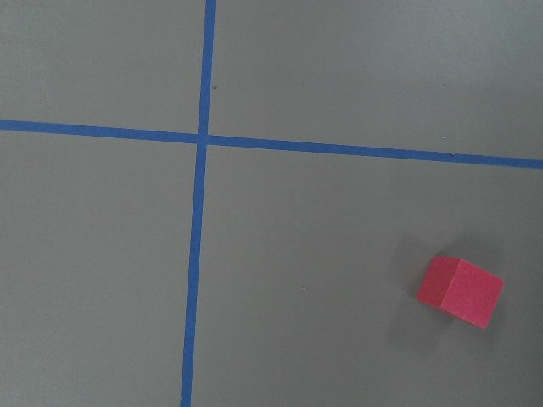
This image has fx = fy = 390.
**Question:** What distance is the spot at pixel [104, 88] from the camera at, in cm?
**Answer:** approximately 39.7 cm

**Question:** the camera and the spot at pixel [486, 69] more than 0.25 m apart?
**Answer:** yes

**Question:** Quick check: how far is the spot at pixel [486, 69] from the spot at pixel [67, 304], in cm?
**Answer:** approximately 50.9 cm

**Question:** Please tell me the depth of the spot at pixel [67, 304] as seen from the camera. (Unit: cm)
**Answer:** approximately 38.2 cm

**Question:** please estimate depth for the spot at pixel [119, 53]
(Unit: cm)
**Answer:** approximately 40.1 cm

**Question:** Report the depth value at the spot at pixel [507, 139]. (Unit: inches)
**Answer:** approximately 17.3 in

